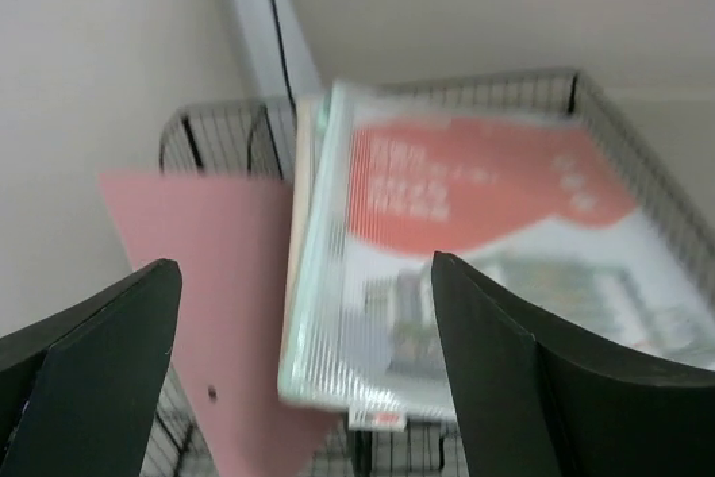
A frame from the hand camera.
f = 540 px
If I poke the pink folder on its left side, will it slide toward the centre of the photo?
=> yes
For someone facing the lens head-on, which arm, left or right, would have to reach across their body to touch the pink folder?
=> left
